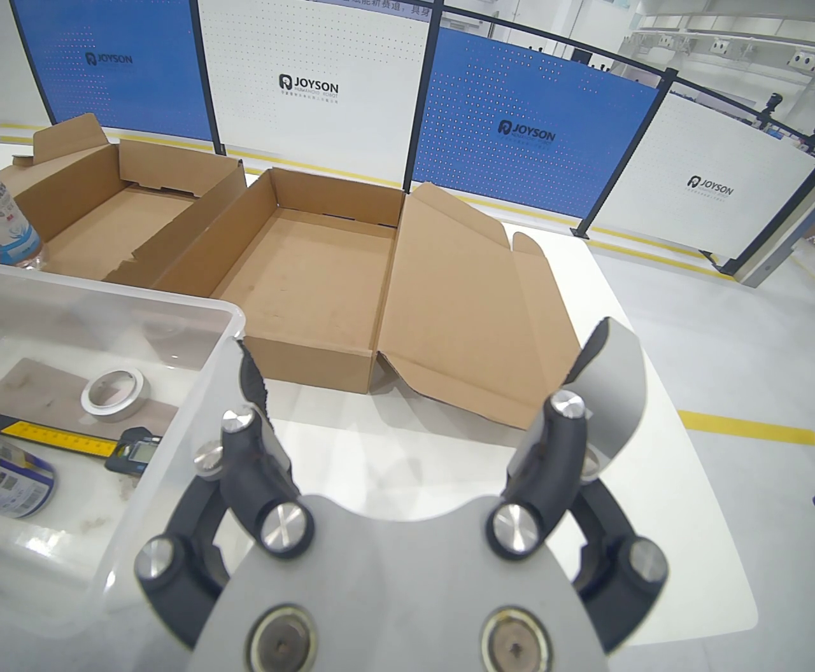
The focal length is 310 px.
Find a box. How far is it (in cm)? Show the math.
Location: (338, 273)
Edge pixels: (188, 248), (571, 324)
Span in the image = sqrt((571 - 188)^2 + (324 - 248)^2) = 390 px
Real span ≈ 48.5 cm
Distance from the camera = focal length * real span / span in the image = 310 * 48.5 / 390 = 38.6 cm
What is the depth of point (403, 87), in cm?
190.7
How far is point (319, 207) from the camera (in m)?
0.499
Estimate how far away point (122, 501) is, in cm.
21.0
